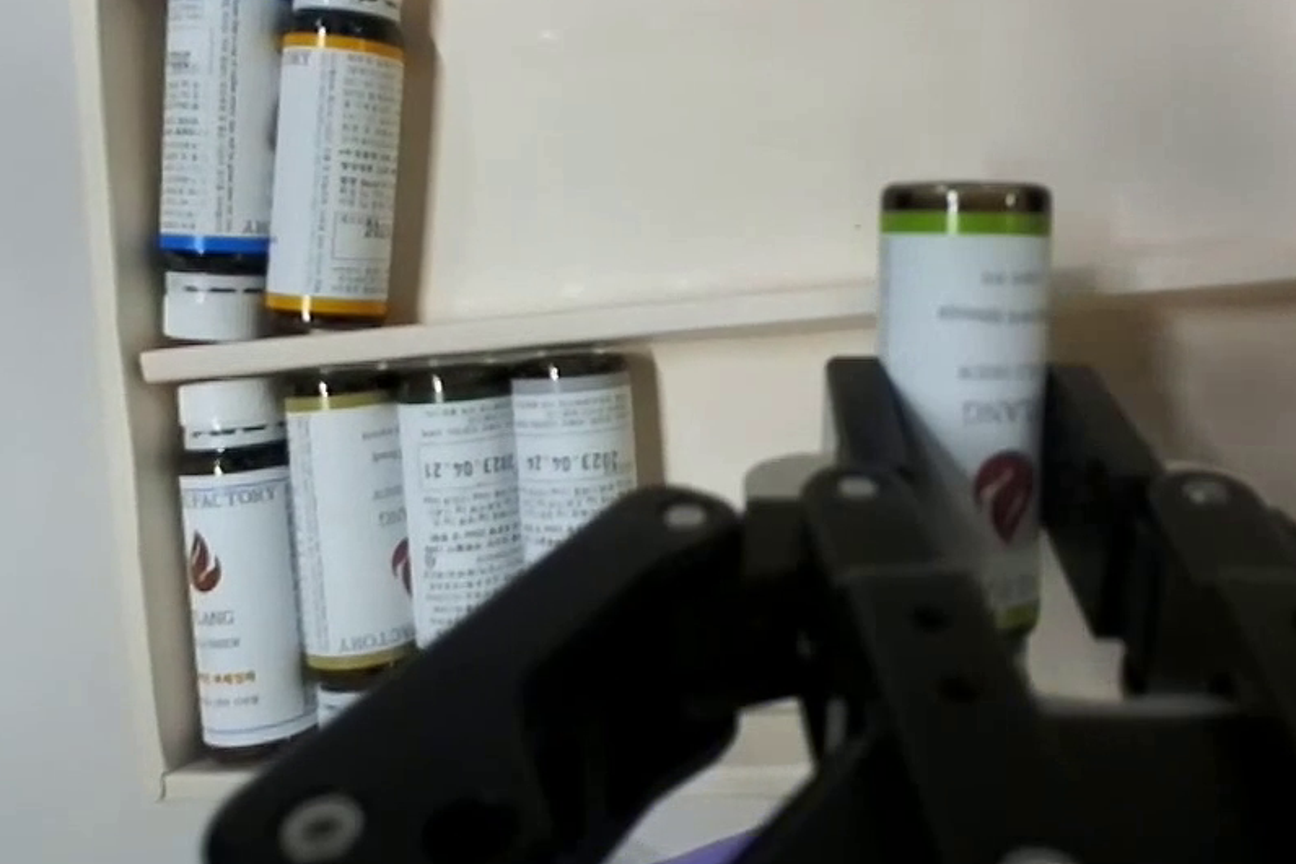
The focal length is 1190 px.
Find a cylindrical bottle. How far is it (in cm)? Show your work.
Pixel: (344, 61)
Edge pixels: (278, 133), (398, 141)
Size in pixels = sqrt((398 - 278)^2 + (141 - 133)^2) = 120 px
True size: about 2.3 cm
Depth = focal length * true size / size in pixels = 1190 * 2.3 / 120 = 22.8 cm
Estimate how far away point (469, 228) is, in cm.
25.9
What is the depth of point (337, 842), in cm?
8.0
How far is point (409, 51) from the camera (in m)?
0.259
